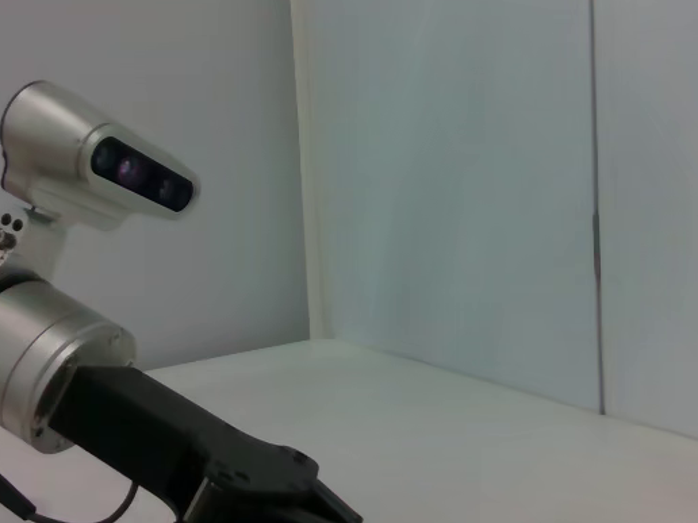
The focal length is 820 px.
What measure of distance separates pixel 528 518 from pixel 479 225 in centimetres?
30.3

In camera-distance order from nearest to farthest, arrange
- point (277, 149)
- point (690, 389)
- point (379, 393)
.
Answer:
point (690, 389)
point (379, 393)
point (277, 149)

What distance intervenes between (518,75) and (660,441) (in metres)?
0.299

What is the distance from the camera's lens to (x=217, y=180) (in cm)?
85.9

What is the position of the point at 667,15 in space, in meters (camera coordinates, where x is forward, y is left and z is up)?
(0.535, -0.210, 0.163)

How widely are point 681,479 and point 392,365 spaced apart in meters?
0.345

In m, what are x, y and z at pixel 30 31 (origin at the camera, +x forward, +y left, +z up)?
(0.731, 0.276, 0.200)

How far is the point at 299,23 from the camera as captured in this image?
2.827 feet

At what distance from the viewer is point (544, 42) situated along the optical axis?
2.041ft

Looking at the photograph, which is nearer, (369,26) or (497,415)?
(497,415)

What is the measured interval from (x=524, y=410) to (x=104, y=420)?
1.320 ft

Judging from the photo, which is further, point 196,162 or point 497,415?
point 196,162

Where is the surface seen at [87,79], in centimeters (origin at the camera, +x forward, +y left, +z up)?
(76.6, 23.8, 16.7)

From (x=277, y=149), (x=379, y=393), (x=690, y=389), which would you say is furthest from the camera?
(x=277, y=149)

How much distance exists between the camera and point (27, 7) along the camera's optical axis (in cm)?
72.6

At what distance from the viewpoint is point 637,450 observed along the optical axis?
1.818 feet

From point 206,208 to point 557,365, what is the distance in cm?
40.0

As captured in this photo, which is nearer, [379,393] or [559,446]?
[559,446]

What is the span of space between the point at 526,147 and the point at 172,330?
0.423 meters

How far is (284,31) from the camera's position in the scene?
864mm

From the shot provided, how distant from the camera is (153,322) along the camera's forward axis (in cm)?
85.3

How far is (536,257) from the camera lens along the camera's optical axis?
25.92 inches

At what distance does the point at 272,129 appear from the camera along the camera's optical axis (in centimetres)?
88.2
